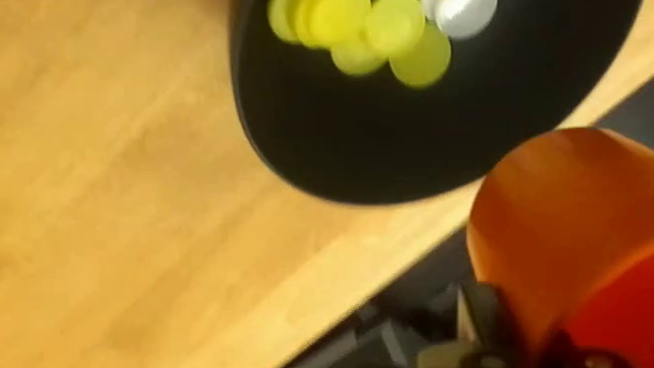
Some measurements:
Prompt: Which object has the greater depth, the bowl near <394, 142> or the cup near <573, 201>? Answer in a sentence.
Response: I think the bowl.

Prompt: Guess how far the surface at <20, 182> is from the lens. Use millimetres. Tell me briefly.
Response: About 351 mm from the camera.

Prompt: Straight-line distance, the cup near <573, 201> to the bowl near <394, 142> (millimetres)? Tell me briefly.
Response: Looks like 208 mm.

